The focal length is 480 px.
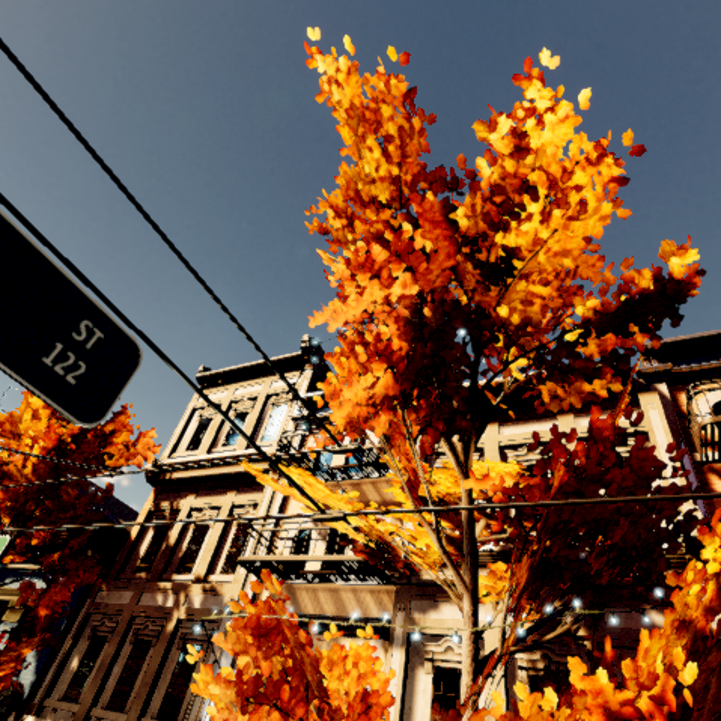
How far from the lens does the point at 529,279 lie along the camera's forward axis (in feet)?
19.9

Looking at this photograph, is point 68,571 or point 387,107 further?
point 68,571

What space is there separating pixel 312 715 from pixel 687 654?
10.7ft

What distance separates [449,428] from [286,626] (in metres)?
2.60

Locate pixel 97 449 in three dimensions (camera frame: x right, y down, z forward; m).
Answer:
(-6.81, 2.24, 12.71)

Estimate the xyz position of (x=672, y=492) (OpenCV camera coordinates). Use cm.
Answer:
(337, 140, 528)

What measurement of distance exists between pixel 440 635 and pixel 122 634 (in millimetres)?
8184

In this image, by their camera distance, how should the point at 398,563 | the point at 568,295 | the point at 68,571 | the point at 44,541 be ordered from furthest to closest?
the point at 44,541
the point at 68,571
the point at 398,563
the point at 568,295

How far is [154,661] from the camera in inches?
449

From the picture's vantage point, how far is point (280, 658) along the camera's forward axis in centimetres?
455

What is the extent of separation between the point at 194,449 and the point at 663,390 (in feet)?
44.6

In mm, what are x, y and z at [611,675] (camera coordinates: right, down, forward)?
(2027, 2506, 4039)

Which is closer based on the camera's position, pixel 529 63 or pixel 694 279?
pixel 529 63

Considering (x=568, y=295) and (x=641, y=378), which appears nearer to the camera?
(x=568, y=295)

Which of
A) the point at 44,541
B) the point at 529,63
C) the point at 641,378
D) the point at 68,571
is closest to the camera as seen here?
the point at 529,63

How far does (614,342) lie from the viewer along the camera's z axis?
592cm

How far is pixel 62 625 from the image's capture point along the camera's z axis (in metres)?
13.1

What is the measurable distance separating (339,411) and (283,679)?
258cm

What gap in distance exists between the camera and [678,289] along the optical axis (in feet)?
17.2

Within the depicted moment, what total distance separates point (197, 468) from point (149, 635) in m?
4.50

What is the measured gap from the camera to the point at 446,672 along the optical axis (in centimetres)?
863

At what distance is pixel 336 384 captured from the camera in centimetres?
679

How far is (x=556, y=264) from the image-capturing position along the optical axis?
17.9 ft
